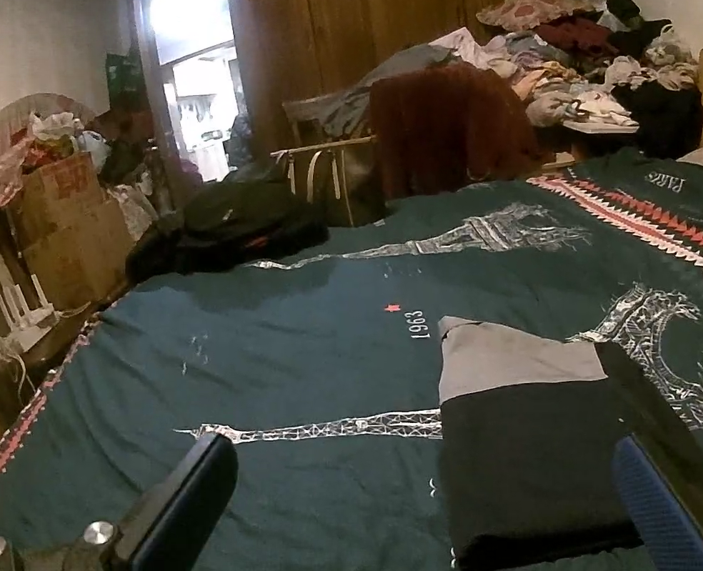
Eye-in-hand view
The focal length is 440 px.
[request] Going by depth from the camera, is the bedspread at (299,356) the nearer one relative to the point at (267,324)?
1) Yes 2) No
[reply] 1) Yes
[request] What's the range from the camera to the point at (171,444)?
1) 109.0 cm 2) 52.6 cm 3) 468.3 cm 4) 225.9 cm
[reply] 2) 52.6 cm
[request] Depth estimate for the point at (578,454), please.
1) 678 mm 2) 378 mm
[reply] 2) 378 mm
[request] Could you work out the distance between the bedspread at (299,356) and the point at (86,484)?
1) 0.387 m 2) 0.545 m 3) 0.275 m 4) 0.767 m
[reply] 1) 0.387 m
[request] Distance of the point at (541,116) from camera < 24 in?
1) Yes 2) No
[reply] 2) No
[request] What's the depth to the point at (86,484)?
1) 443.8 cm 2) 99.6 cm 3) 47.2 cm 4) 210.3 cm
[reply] 3) 47.2 cm
